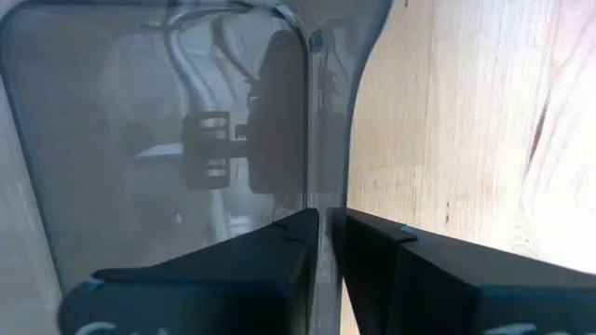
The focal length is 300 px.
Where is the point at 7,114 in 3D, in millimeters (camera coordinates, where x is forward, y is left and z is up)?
(123, 121, 23)

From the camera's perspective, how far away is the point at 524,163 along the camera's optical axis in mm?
145

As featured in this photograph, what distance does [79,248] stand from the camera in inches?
5.50

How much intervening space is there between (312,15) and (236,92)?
0.142 ft

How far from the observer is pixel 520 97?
0.14 meters

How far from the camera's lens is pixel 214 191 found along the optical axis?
0.14m

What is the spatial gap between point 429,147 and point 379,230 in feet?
0.28

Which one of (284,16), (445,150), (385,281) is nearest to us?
(385,281)

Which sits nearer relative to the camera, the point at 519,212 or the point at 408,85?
the point at 408,85

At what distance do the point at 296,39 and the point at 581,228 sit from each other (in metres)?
0.17

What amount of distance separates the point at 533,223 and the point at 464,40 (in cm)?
10.1

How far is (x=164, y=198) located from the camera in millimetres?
137

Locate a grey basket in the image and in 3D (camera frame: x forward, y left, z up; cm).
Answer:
[140,139], at (12.9, 6.9, 1.4)

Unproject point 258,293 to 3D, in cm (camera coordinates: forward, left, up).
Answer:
(3.8, 0.5, -1.5)

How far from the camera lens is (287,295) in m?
0.04

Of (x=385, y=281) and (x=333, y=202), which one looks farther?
(x=333, y=202)

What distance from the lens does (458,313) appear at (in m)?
0.04

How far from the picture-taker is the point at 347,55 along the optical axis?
12.6cm
